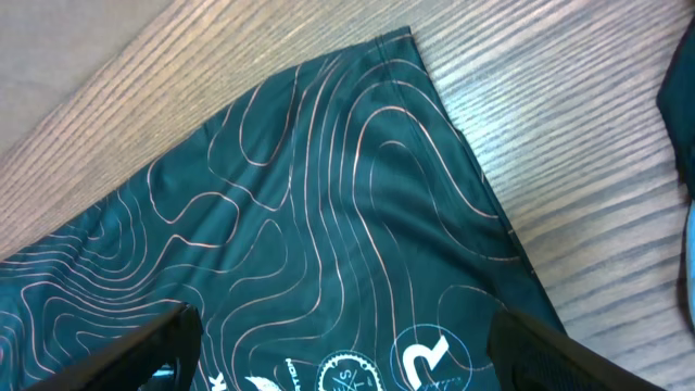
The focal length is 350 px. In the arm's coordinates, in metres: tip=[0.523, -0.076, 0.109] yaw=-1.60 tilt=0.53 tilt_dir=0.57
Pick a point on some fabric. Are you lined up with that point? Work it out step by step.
Fabric: pixel (315, 223)
Spot straight below the gripper: (407, 256)
Error right in the picture ≈ -0.058 m
Error up in the picture ≈ 0.017 m
Picture right, in the arm's axes = (cos(yaw), sin(yaw)) = (cos(-1.60), sin(-1.60)) = (-0.029, -1.000)
Picture up, in the arm's axes = (-sin(yaw), cos(yaw)) = (1.000, -0.029)
Move = error right · picture right + error up · picture up = -0.058 · (-0.029, -1.000) + 0.017 · (1.000, -0.029) = (0.019, 0.058) m
New position = tip + move = (0.523, -0.076) + (0.019, 0.058) = (0.542, -0.018) m
Length of the move = √(0.019² + 0.058²) = 0.061 m
Lined up (within 0.02 m)? 0.061 ≥ 0.02, so no
